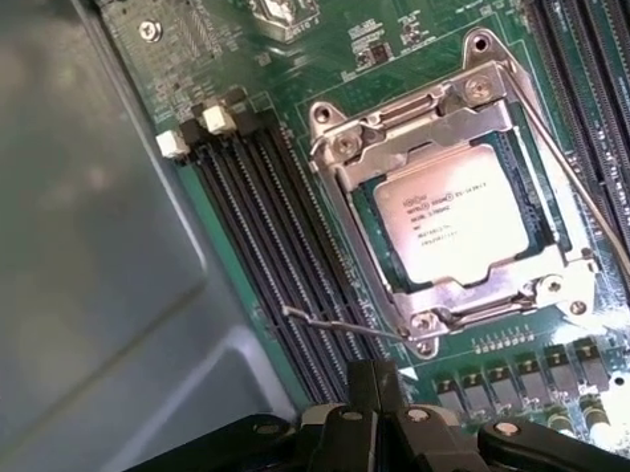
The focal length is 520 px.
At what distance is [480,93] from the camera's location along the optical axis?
6.18 inches

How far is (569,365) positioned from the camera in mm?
178

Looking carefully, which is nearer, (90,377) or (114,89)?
(90,377)

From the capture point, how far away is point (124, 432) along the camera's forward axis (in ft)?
0.482

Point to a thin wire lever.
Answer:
(609,232)

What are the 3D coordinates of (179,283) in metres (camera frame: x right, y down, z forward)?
(-0.048, 0.017, 0.188)

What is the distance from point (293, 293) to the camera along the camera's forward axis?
0.204 meters

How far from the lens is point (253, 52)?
0.179 meters

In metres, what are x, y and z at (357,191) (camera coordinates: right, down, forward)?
(0.015, -0.016, 0.183)

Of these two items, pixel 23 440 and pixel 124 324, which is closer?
pixel 23 440

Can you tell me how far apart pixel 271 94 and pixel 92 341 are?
3.86 inches

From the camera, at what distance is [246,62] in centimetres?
18.1

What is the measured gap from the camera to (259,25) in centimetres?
17.6

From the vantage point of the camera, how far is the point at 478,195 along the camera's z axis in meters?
0.166

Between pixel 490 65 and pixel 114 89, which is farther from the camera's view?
pixel 114 89

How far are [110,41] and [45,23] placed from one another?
2.6cm

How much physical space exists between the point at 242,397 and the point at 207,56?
0.422 feet

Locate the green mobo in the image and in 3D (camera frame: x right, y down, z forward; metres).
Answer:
(308, 24), at (-0.002, -0.070, 0.171)

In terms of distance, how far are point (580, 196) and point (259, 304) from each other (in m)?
0.124
